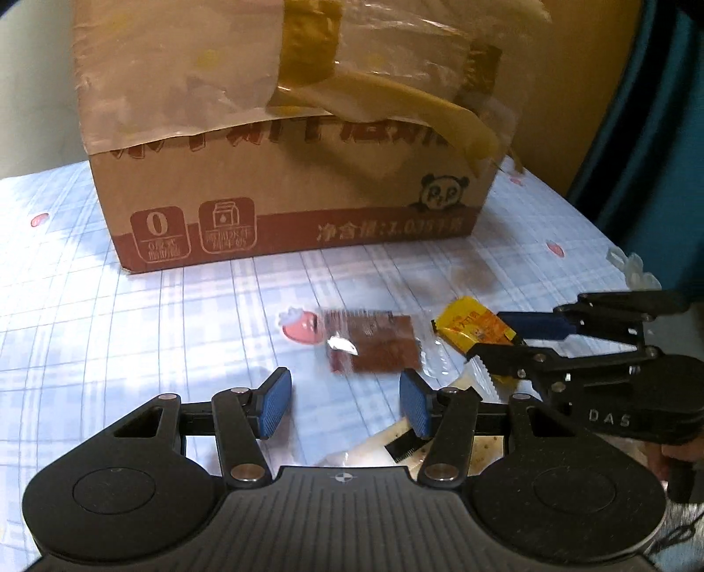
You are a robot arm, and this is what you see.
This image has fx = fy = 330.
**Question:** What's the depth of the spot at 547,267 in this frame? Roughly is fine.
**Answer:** 0.28 m.

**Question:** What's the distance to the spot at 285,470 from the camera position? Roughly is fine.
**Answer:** 0.06 m.

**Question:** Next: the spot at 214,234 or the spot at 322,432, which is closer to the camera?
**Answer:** The spot at 322,432.

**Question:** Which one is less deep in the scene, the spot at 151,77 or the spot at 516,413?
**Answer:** The spot at 516,413.

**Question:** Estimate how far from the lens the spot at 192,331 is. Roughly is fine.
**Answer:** 0.18 m.

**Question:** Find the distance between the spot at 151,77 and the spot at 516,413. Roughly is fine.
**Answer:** 0.20 m.

